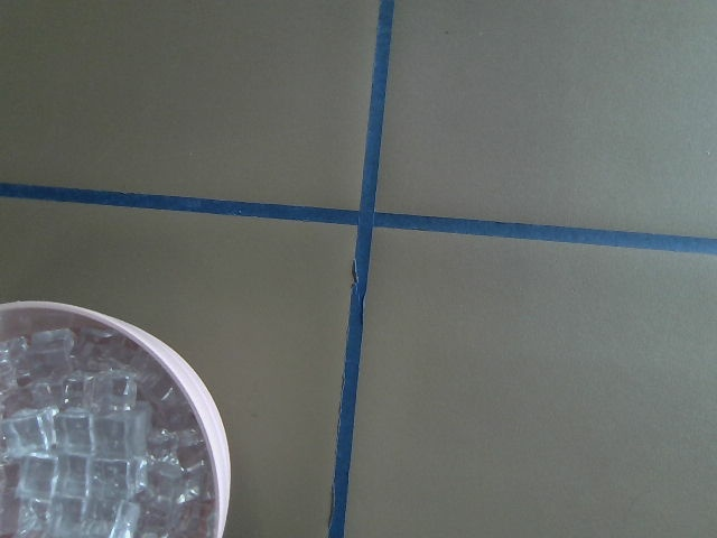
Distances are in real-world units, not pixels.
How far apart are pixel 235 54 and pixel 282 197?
10.9 centimetres

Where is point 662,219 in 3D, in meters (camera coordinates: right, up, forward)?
(0.200, 0.032, 0.342)

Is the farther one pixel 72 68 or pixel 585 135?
pixel 72 68

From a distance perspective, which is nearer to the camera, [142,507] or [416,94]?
[142,507]

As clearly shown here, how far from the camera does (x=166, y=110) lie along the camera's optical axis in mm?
369

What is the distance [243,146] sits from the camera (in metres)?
0.364

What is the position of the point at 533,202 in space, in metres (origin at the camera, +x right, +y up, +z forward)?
(0.117, 0.044, 0.348)

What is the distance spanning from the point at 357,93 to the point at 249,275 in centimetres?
14.7

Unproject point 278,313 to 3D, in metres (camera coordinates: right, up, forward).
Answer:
(-0.056, -0.032, 0.357)

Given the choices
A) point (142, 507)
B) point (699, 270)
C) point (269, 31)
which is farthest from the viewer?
point (269, 31)

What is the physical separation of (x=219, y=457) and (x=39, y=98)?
296 millimetres

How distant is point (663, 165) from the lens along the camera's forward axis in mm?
344

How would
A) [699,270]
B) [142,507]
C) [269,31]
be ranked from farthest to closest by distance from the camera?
1. [269,31]
2. [699,270]
3. [142,507]

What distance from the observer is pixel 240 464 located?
1.159ft

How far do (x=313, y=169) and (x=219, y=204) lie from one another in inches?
2.77

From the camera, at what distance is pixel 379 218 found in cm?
35.5

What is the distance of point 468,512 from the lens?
342 millimetres

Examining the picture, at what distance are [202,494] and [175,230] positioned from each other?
175 millimetres

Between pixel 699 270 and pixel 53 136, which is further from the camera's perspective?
pixel 53 136

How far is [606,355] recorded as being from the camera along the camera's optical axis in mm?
341

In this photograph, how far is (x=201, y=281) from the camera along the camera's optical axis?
0.362m

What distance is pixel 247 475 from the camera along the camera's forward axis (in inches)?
13.88

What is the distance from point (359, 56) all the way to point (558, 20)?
0.138 m
